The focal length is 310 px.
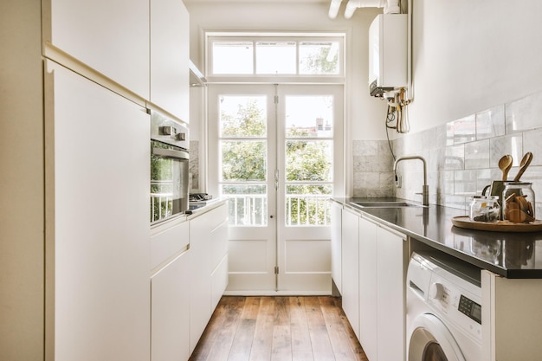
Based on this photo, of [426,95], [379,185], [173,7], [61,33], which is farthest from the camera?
[379,185]

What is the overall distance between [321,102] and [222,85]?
966 mm

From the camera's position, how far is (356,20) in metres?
2.90

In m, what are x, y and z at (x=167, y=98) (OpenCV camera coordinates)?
(-0.48, -0.38, 1.44)

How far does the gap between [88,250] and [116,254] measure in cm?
15

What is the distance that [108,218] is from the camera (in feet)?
2.90

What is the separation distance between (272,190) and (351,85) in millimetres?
1238

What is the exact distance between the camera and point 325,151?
9.85 feet

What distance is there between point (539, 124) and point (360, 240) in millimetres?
996

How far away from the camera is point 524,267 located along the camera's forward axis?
65 centimetres

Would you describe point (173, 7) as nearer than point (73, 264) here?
No

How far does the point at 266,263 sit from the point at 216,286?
2.42 feet

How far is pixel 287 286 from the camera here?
2.98 m

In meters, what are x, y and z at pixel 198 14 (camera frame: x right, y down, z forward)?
(-0.67, -1.55, 2.92)

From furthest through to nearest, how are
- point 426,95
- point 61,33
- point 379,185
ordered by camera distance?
point 379,185 > point 426,95 > point 61,33

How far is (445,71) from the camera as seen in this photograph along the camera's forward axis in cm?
194

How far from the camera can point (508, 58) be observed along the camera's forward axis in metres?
1.39

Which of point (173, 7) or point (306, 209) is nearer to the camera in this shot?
point (173, 7)

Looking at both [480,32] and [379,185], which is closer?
[480,32]

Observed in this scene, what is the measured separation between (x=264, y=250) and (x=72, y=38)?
252 cm

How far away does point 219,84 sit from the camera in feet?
9.80

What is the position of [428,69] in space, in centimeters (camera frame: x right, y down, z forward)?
(109, -77, 218)

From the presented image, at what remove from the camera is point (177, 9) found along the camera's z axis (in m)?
1.61
